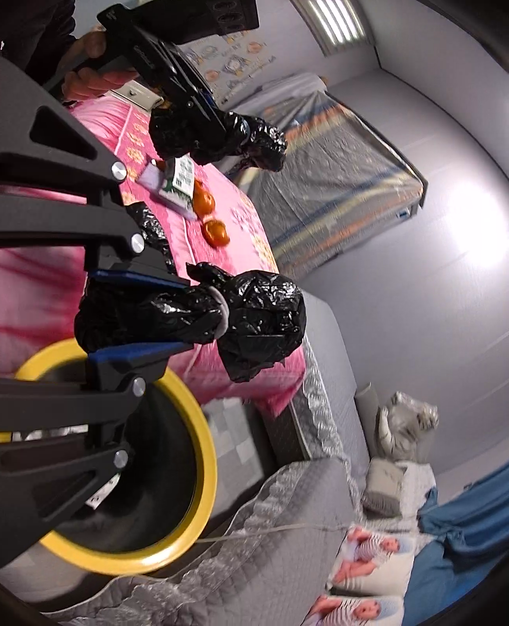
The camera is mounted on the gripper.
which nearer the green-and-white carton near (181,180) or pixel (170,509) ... pixel (170,509)
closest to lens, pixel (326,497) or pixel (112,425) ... pixel (112,425)
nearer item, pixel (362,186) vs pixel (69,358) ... pixel (69,358)
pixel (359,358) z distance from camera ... 182.5cm
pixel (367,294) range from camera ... 182.7cm
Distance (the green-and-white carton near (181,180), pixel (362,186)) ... 151.7cm
